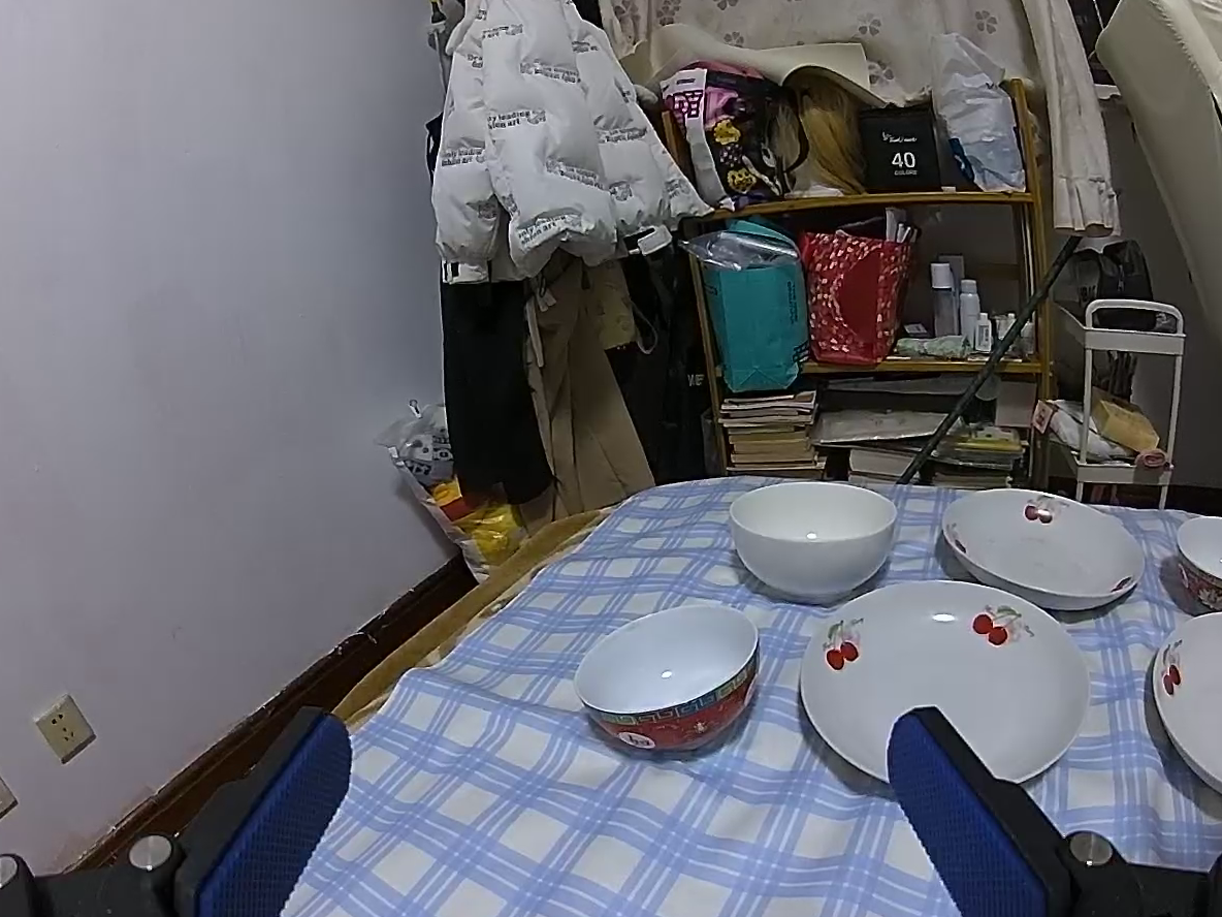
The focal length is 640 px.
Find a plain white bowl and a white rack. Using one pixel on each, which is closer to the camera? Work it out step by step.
Plain white bowl: at (815, 549), depth ≈ 43.7 cm
White rack: at (1096, 340), depth ≈ 76.2 cm
Comparison: 43.7 < 76.2
Closer to the camera: plain white bowl
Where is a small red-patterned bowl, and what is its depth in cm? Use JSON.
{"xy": [667, 685], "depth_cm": 41.7}
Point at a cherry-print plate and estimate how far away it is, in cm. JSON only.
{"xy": [976, 652], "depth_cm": 37.9}
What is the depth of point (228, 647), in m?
1.006
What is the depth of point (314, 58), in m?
0.957
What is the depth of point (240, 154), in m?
0.892
